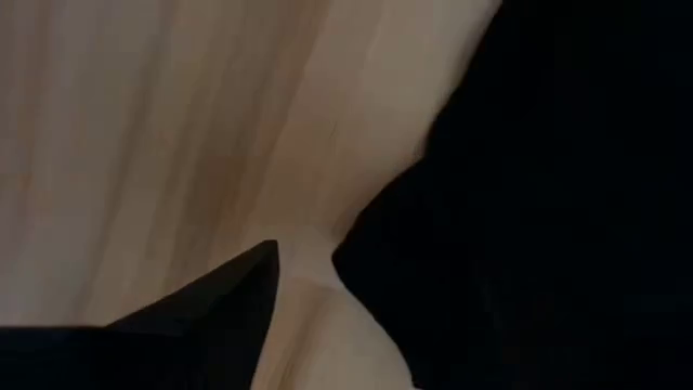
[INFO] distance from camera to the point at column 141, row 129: 126 mm
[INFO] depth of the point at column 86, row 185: 128 mm
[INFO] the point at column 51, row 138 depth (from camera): 124 mm
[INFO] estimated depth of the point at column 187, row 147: 129 mm
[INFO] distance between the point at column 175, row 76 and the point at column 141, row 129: 23 mm
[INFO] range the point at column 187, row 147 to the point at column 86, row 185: 40 mm
